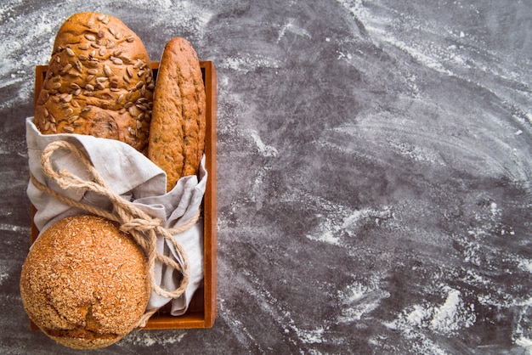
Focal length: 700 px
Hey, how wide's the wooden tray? 0.202m
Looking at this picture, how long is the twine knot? 0.197m
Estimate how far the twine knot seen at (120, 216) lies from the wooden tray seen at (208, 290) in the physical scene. 0.135m
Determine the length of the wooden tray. 0.291m
